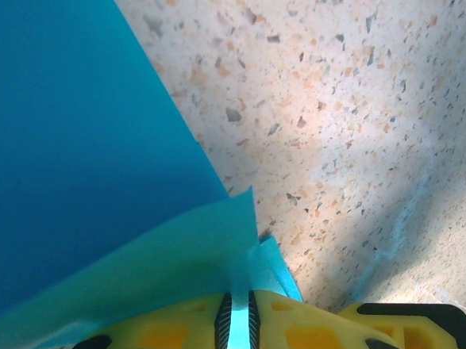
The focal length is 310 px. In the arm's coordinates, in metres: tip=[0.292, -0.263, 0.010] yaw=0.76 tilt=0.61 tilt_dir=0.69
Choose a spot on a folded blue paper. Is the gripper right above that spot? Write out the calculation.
Folded blue paper: pixel (82, 143)
Spot straight below the gripper: (235, 302)
Error right in the image: about -0.030 m
Error up in the image: about 0.058 m
Image right, in the arm's axes = (cos(yaw), sin(yaw)) = (cos(0.76), sin(0.76)) = (0.725, 0.689)
Image up, in the arm's axes = (-sin(yaw), cos(yaw)) = (-0.689, 0.725)
Move = error right * image right + error up * image up = -0.030 * (0.725, 0.689) + 0.058 * (-0.689, 0.725) = (-0.062, 0.021) m
Goal = tip + move = (0.292, -0.263) + (-0.062, 0.021) = (0.230, -0.242) m
Distance to move = sqrt((-0.062)^2 + 0.021^2) = 0.065 m
Lined up (within 0.02 m)? 0.065 >= 0.02, so no
